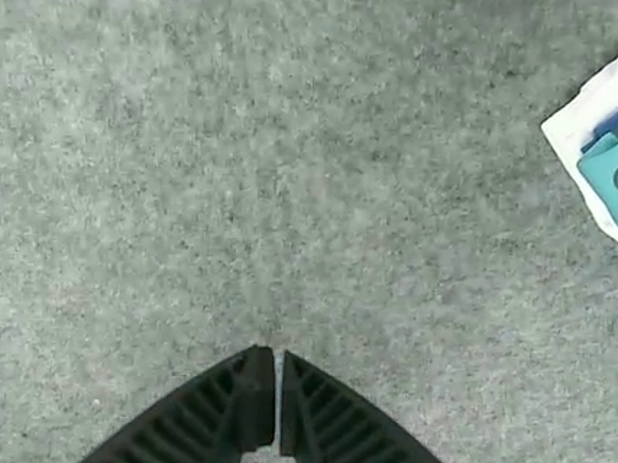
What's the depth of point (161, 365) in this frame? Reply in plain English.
That's 25 centimeters.
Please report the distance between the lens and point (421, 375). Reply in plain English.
The camera is 26 centimeters from point (421, 375).
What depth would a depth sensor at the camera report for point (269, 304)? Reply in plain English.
About 25 centimeters.
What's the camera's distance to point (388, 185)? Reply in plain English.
It's roughly 24 centimeters from the lens.
